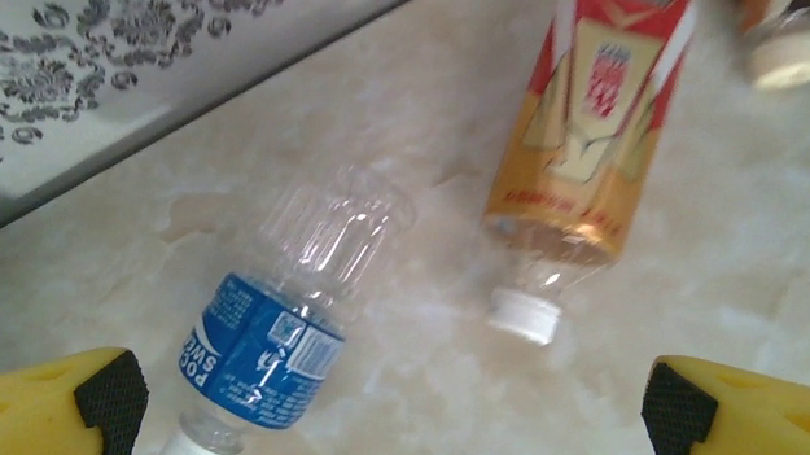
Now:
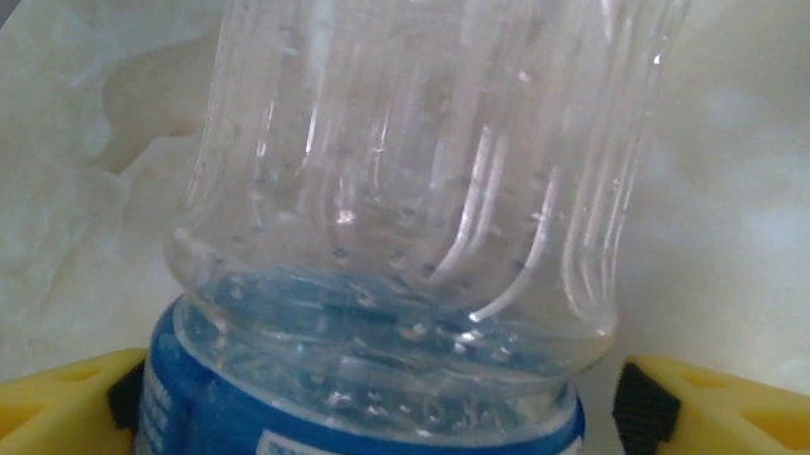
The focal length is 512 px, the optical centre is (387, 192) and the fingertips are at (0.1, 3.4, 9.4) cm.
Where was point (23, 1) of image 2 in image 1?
[141, 153]
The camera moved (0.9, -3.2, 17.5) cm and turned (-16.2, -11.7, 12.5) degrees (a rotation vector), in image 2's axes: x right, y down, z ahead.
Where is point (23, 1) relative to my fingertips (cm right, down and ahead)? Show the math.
Same point in image 1: (141, 153)
Lens distortion: small
With the camera's turn undone = (141, 153) rotated by (16.2, 11.7, -12.5) degrees = (233, 53)
Shift in x = 233 - 23 = 210 px
Pixels from centre = 233 - 387 = -154 px
Depth = (focal length × move right - pixels from centre × move ahead) / shift = (512 × 0.9 - (-154) × 17.5) / 210 = (460.8 - (-2695)) / 210 = 3155.8 / 210 = 15.0 cm
Right of the camera ≈ -10.8 cm
Down from the camera ≈ -5.7 cm
Offset = (right, down, depth) - fingertips = (-10.8, -5.7, 15.0) - (0.1, 3.4, 9.4) = (-10.9, -9.1, 5.6) cm
If I closed now, would that point be between the fingertips? no
